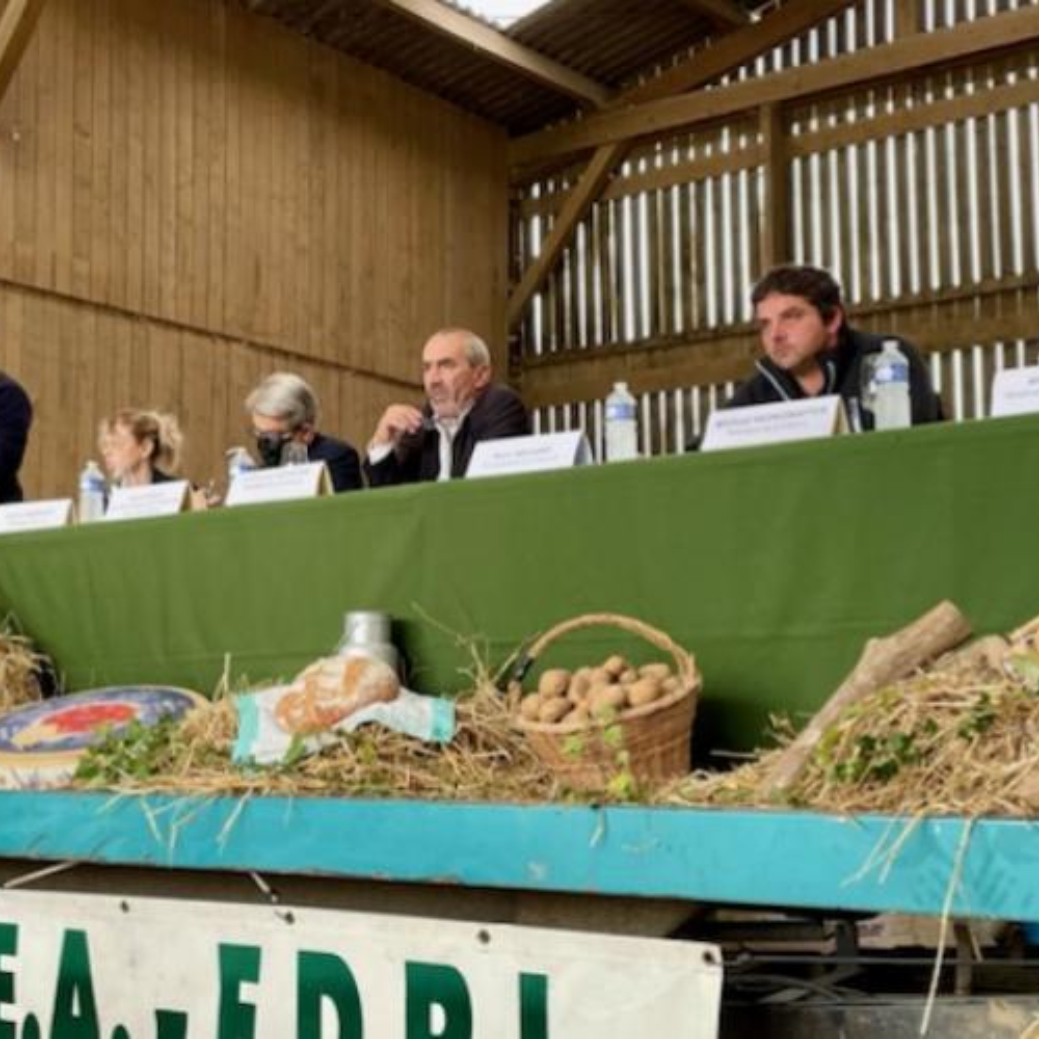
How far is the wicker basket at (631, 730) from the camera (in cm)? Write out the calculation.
Edge pixels: (508, 695), (700, 695)
Actual size ≈ 27.7 cm
Size in the image = 700 − 508 = 192 px
Focal length ≈ 1850 px
Depth = focal length × actual size / size in the image = 1850 × 27.7 / 192 = 266.9 cm
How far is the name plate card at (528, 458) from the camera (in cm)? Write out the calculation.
Edge pixels: (467, 462), (589, 446)
Actual size ≈ 22.1 cm
Size in the image = √((589 − 467)² + (462 − 446)²) = 123 px
Depth = focal length × actual size / size in the image = 1850 × 22.1 / 123 = 332.4 cm
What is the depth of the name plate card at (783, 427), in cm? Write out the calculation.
Edge pixels: (702, 433), (845, 415)
Actual size ≈ 23.3 cm
Size in the image = √((845 − 702)² + (433 − 415)²) = 144 px
Depth = focal length × actual size / size in the image = 1850 × 23.3 / 144 = 299.3 cm
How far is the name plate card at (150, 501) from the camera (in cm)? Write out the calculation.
Edge pixels: (106, 505), (187, 497)
Actual size ≈ 17.8 cm
Size in the image = √((187 − 106)² + (505 − 497)²) = 81 px
Depth = focal length × actual size / size in the image = 1850 × 17.8 / 81 = 406.5 cm
